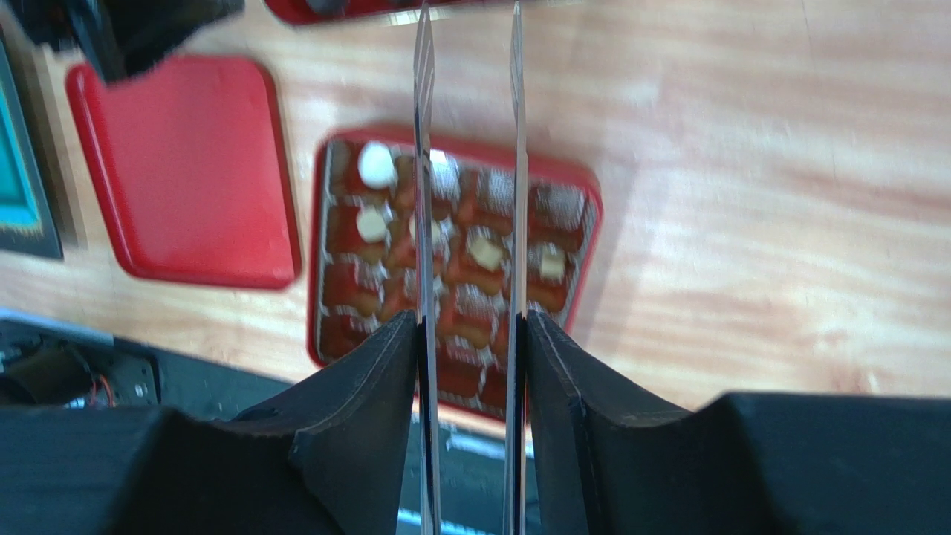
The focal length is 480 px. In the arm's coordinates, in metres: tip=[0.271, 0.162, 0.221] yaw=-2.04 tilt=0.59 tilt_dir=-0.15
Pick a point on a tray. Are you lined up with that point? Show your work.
Tray: at (361, 288)
Spot straight below the gripper: (530, 203)
Gap right in the image ≈ -0.121 m
Gap up in the image ≈ -0.064 m
Image right, in the arm's axes = (cos(yaw), sin(yaw)) = (cos(-2.04), sin(-2.04)) = (-0.452, -0.892)
Image up, in the arm's axes = (-sin(yaw), cos(yaw)) = (0.892, -0.452)
Move = gap right × image right + gap up × image up = -0.121 × (-0.452, -0.892) + (-0.064) × (0.892, -0.452) = (-0.002, 0.137) m
Goal = tip + move = (0.271, 0.162) + (-0.002, 0.137) = (0.269, 0.299) m
Distance to move = √((-0.002)² + 0.137²) = 0.137 m
Lined up (within 0.02 m)? 0.137 ≥ 0.02, so no
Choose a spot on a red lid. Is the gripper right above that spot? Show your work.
Red lid: at (180, 128)
Spot straight below the gripper: (530, 203)
Gap right in the image ≈ -0.286 m
Gap up in the image ≈ 0.050 m
Image right, in the arm's axes = (cos(yaw), sin(yaw)) = (cos(-2.04), sin(-2.04)) = (-0.452, -0.892)
Image up, in the arm's axes = (-sin(yaw), cos(yaw)) = (0.892, -0.452)
Move = gap right × image right + gap up × image up = -0.286 × (-0.452, -0.892) + 0.050 × (0.892, -0.452) = (0.174, 0.233) m
Goal = tip + move = (0.271, 0.162) + (0.174, 0.233) = (0.445, 0.395) m
Distance to move = √(0.174² + 0.233²) = 0.291 m
Lined up (within 0.02 m)? 0.291 ≥ 0.02, so no
